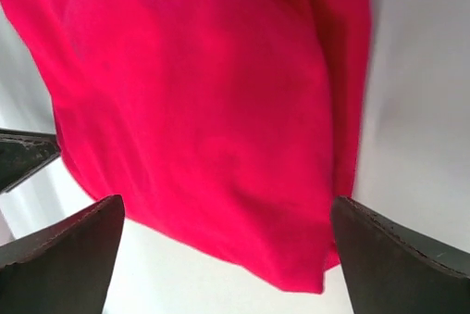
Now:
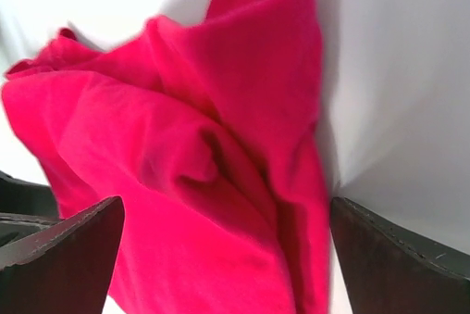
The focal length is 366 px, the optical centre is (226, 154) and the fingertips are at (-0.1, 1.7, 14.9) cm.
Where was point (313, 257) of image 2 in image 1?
[348, 88]
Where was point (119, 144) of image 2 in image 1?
out of view
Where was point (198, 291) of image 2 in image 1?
[227, 146]
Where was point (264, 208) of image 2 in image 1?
[310, 20]
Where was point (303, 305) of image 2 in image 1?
[336, 149]
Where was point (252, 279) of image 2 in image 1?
[294, 105]
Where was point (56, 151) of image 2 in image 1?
[57, 31]
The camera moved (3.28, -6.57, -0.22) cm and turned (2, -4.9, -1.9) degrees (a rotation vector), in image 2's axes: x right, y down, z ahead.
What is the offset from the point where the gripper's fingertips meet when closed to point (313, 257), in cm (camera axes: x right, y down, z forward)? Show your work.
In image 1: (348, 88)
Lens distortion: small
Without the rotation = (348, 88) rotated by (-2, 4.9, 1.9) degrees = (385, 104)
Shift in y = 104 - 257 = -153 px
Pixels from centre = 104 - 154 = -50 px
Depth = (focal length * move down - pixels from centre * move ahead) / shift = (366 * (-6.57) - (-50) * (-0.22)) / (-153) = (-2404.62 - 11) / (-153) = -2415.62 / (-153) = 15.8 cm
Right of the camera = (x - centre x) * depth / focal length = (313 - 226) * 15.8 / 366 = 3.8 cm
Down from the camera = (y - centre y) * depth / focal length = (257 - 154) * 15.8 / 366 = 4.4 cm
From the fingertips = (right, down, depth) - fingertips = (3.8, 4.4, 15.8) - (-0.1, 1.7, 14.9) = (3.9, 2.7, 0.9) cm
Between the fingers? no
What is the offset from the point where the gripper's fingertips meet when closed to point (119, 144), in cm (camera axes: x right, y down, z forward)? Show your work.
In image 1: out of view, so can't triangulate
Depth ≈ 16.3 cm
Right of the camera = (x - centre x) * depth / focal length = (119 - 226) * 16.3 / 366 = -4.8 cm
Down from the camera = (y - centre y) * depth / focal length = (144 - 154) * 16.3 / 366 = -0.4 cm
From the fingertips = (right, down, depth) - fingertips = (-4.8, -0.4, 16.3) - (-0.1, 1.7, 14.9) = (-4.7, -2.1, 1.4) cm
Between the fingers? no
